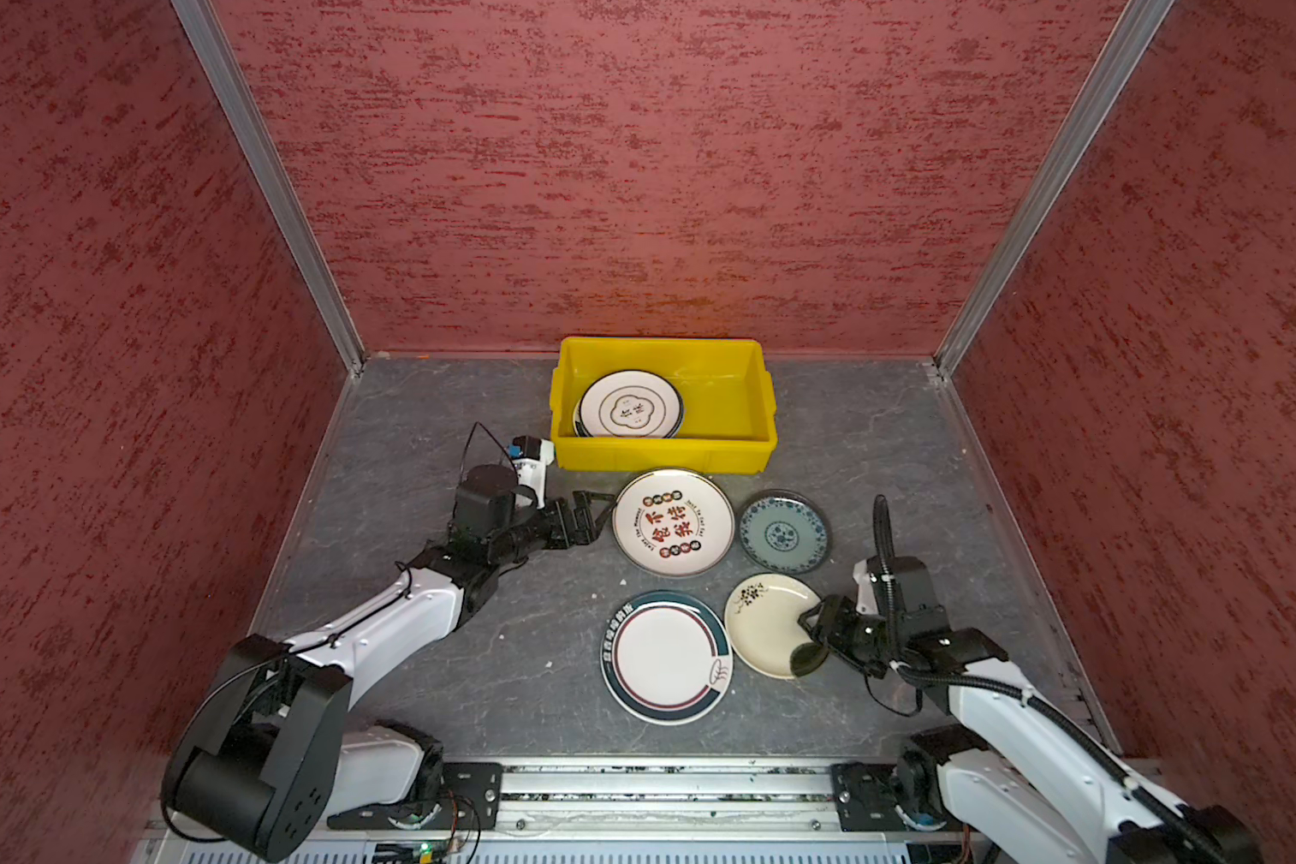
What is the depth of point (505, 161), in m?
0.961
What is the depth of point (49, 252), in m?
0.605
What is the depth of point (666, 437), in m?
1.053
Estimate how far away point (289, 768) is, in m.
0.417
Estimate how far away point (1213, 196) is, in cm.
72.2
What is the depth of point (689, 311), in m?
1.198
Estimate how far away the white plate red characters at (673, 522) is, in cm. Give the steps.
Physical size ≈ 18.5 cm
Endpoints: (673, 467), (673, 576)
Size in the image = 576 - 467 = 109 px
Focal length ≈ 620 px
Distance = focal length × physical size / size in the image = 620 × 18.5 / 109 = 105.2 cm
